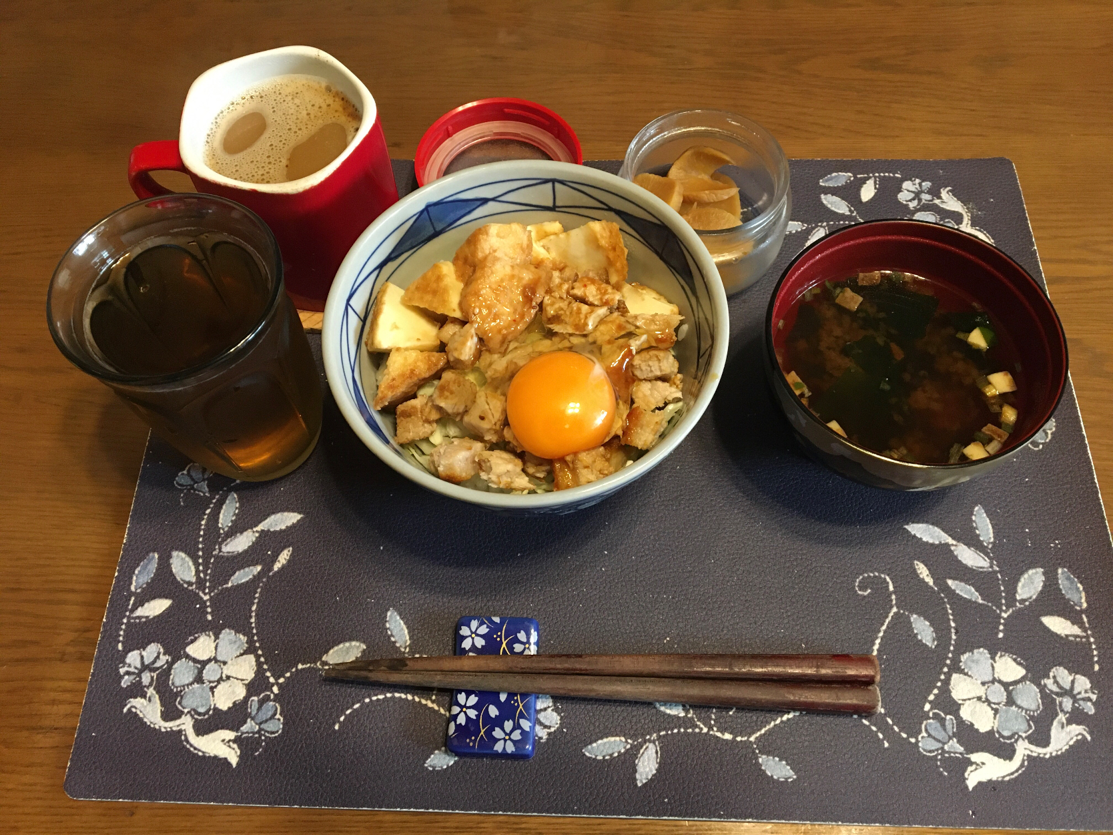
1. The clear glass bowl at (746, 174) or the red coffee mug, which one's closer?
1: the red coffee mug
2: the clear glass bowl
1
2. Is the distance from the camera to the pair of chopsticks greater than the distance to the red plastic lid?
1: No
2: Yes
1
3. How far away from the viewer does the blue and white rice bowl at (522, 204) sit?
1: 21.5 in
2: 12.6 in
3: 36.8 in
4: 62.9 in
2
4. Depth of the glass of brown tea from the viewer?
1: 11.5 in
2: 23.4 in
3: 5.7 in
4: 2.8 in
1
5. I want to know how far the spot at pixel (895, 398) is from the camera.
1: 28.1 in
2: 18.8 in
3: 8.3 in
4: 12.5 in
4
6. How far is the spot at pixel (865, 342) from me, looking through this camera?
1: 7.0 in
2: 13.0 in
2
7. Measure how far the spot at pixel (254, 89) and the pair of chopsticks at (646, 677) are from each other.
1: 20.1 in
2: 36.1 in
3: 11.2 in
3
